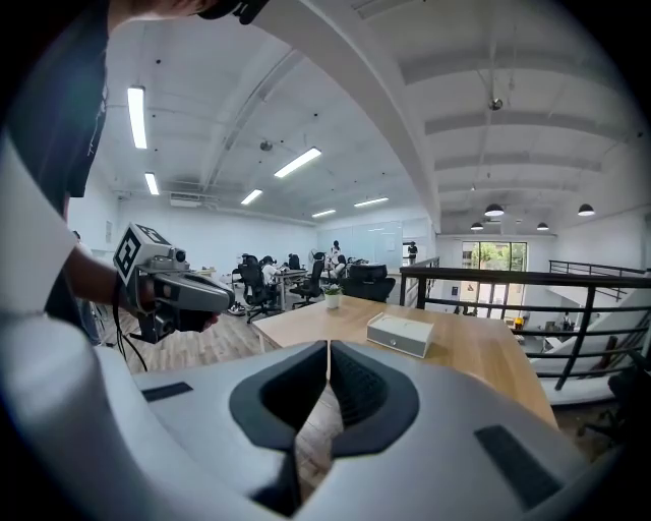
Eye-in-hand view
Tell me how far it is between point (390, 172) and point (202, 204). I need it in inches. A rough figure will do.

About 244 in

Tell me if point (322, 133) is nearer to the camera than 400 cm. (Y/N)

Y

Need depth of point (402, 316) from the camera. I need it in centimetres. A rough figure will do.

About 83 cm

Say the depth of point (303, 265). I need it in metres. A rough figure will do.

About 6.88 m

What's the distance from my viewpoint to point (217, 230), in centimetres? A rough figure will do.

About 485 cm

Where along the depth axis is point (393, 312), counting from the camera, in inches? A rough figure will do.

About 36 in

